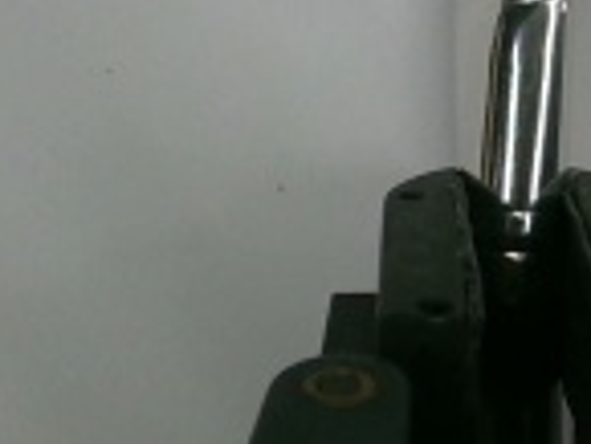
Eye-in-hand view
Prompt: Compare the depth of point (226, 120) and point (552, 71). Which is farther?
Response: point (226, 120)

Prompt: What's the distance to point (531, 421) from the camera position? Roughly is fine.
Response: 83 millimetres

Prompt: closer one? point (67, 230) / point (519, 42)
Response: point (519, 42)

Prompt: What is the distance between point (531, 421) and point (67, 230), measured point to point? Roughly is fine.
Response: 70 millimetres

Prompt: Check whether the distance from the camera to point (218, 372) exceeds 60 millimetres.
Response: yes

Prompt: Between point (519, 42) and point (226, 120), how far is it? Roughly is fine.
Response: 51 millimetres

Prompt: What's the range from the camera to point (283, 181)? Roughly is fine.
Response: 120 millimetres

Prompt: Estimate the distance that separates point (218, 372) and point (552, 71). Roughly is fine.
Response: 63 millimetres

